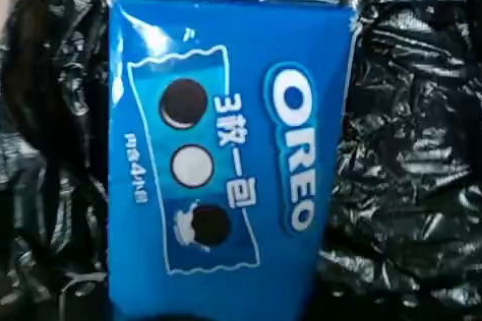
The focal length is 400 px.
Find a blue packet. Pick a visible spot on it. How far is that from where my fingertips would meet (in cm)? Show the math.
Where the fingertips would meet: at (222, 251), depth ≈ 15.6 cm
Blue packet: at (229, 87), depth ≈ 8.5 cm
Forward = object depth - fingertip depth = 8.5 - 15.6 = -7.1 cm
Right of the fingertips ≈ 0.5 cm
Down from the fingertips ≈ -5.8 cm
Distance = √(forward² + right² + down²) = √((-7.1)² + 0.5² + (-5.8)²) = 9.2 cm
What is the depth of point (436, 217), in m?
0.18
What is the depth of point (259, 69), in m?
0.09
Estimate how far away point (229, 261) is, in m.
0.10
